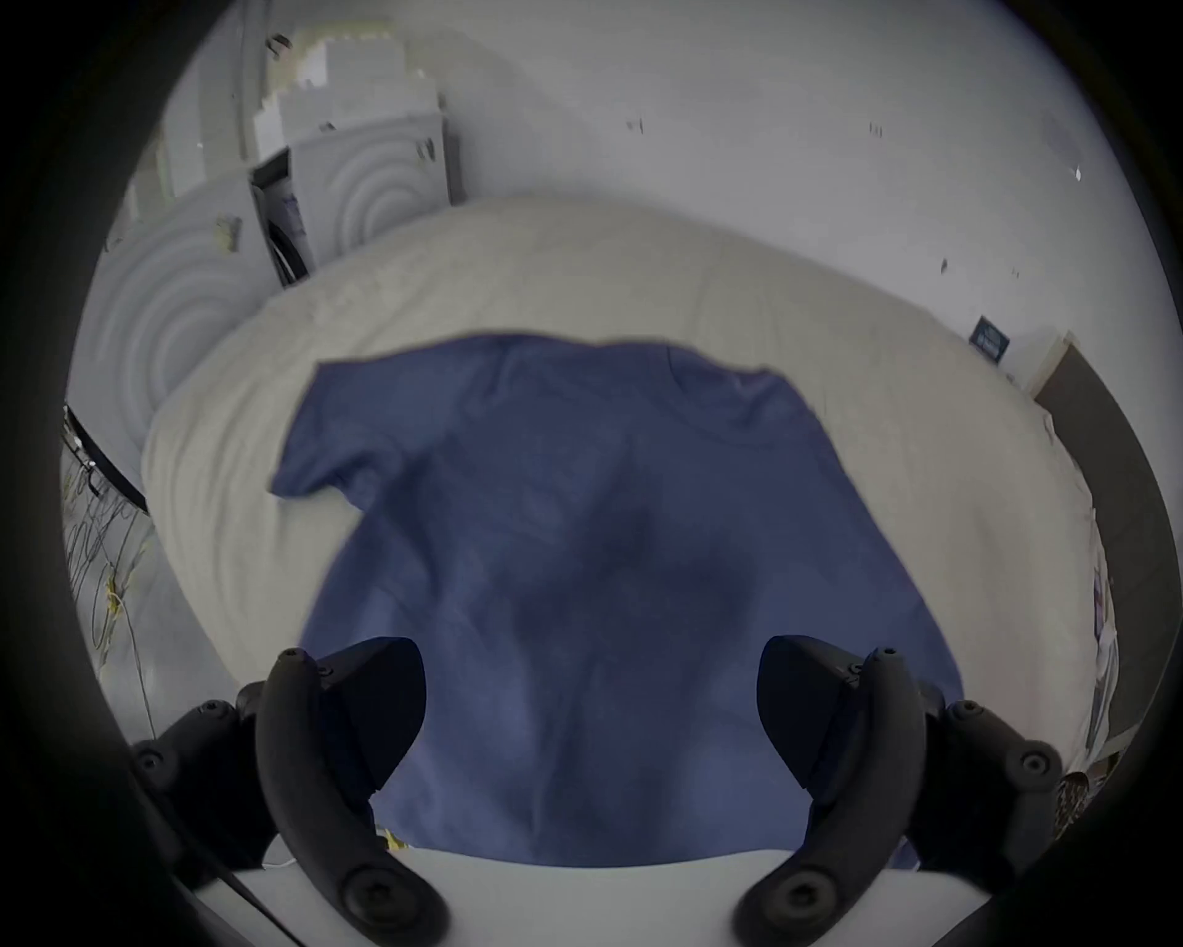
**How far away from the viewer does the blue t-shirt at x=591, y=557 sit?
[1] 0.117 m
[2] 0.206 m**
2

